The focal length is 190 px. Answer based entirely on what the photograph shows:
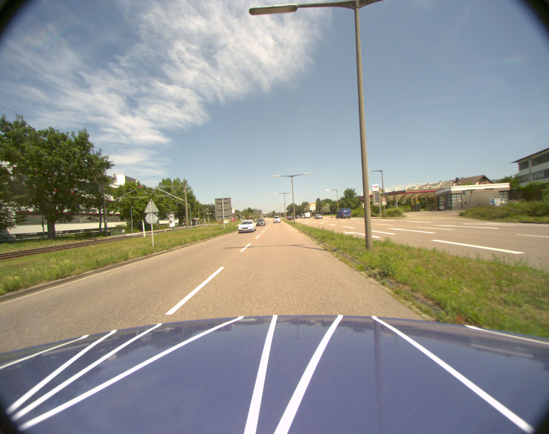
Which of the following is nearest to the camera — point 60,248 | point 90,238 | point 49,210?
point 60,248

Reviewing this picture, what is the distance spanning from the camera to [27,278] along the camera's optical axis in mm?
5549

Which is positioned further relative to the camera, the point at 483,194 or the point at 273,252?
the point at 483,194

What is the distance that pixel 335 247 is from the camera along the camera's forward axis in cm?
874

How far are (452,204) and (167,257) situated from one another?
46.9 m

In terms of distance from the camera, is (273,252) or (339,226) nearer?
(273,252)

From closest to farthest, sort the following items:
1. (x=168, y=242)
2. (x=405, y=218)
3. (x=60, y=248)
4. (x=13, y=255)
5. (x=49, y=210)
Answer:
(x=168, y=242), (x=13, y=255), (x=60, y=248), (x=49, y=210), (x=405, y=218)

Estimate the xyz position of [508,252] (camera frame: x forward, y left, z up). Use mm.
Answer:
(6483, -7829, -1129)

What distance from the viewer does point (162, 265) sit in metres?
7.59

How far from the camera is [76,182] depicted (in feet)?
77.2

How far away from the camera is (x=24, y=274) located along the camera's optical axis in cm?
596

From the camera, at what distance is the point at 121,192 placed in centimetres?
3090

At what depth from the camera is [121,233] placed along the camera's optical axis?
30382 millimetres

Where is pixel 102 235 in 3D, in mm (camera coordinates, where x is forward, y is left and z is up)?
(29082, 26064, -2400)

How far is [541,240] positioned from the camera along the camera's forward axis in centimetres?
804

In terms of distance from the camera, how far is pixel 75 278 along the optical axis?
18.6 ft

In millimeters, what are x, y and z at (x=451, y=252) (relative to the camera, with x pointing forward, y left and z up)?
(7142, -6499, -1247)

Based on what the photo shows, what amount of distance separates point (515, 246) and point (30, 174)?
127 ft

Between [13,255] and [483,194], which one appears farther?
[483,194]

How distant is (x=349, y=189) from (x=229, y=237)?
188ft

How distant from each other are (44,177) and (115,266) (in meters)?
23.3

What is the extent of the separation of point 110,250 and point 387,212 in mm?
39702

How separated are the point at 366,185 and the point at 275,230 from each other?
17829 millimetres
